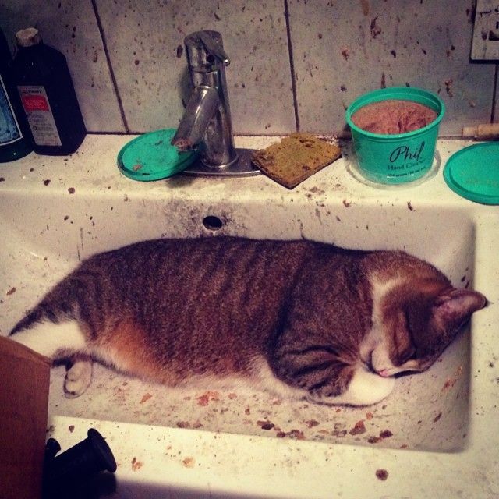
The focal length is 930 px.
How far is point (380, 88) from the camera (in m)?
1.113
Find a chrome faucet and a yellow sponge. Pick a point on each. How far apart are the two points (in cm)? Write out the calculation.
Chrome faucet: at (210, 111), depth ≈ 105.4 cm
Yellow sponge: at (295, 158), depth ≈ 114.7 cm
Difference across the image ≈ 11.1 cm
Depth difference = 114.7 - 105.4 = 9.3 cm
Total distance = √(difference across the image² + depth difference²) = √(11.1² + 9.3²) = 14.5 cm
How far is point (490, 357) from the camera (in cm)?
93.1
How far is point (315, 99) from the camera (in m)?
1.141
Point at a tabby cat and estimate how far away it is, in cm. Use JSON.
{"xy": [253, 315], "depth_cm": 112.8}
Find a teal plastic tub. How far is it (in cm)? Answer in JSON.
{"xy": [398, 146], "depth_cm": 105.5}
